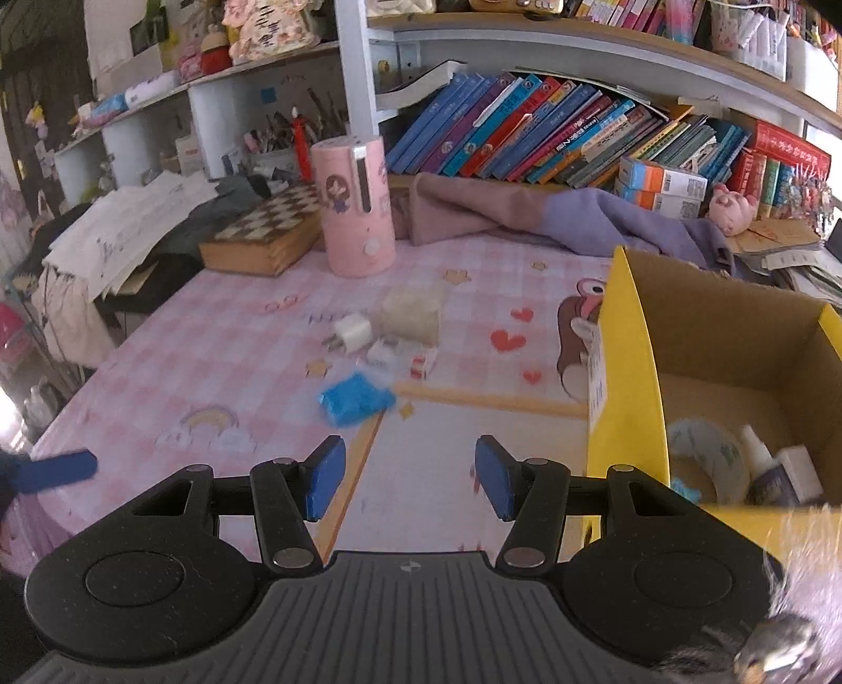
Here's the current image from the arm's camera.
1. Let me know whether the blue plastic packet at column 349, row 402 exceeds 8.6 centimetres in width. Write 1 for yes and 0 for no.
0
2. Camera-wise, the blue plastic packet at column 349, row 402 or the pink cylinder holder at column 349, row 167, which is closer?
The blue plastic packet
